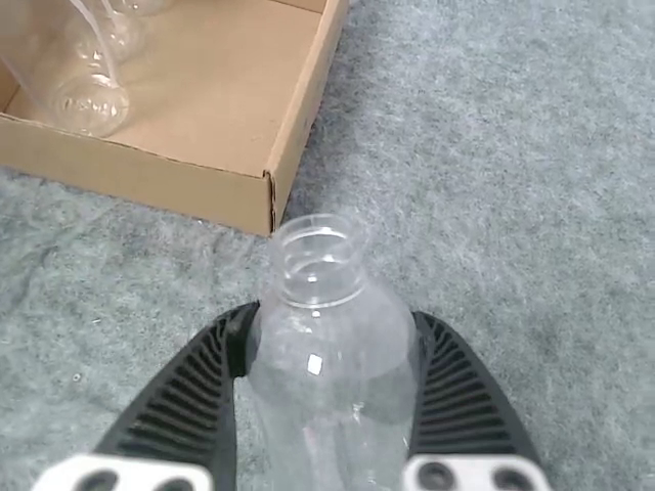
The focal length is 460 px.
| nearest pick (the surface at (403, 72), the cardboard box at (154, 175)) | the cardboard box at (154, 175) |
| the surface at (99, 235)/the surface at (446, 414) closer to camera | the surface at (446, 414) |
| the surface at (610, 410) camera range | 0.22 meters |
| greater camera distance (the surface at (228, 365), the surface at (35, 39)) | the surface at (35, 39) |
